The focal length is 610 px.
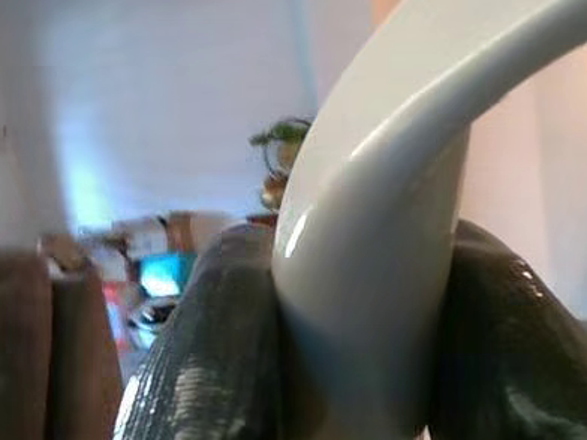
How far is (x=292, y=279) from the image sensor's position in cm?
6.7

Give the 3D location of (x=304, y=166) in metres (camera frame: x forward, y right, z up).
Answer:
(0.069, 0.001, 0.006)

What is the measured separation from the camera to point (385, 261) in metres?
0.064

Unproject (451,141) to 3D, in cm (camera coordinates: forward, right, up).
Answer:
(5.9, 1.5, 0.7)

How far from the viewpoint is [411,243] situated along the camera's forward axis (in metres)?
0.064

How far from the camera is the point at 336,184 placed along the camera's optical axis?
0.061 metres

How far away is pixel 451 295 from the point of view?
7.2 cm

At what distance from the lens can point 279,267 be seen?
69 mm

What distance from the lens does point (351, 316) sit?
0.222ft

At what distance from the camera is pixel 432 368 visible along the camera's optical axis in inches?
2.98

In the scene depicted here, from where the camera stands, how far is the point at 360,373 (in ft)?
0.238
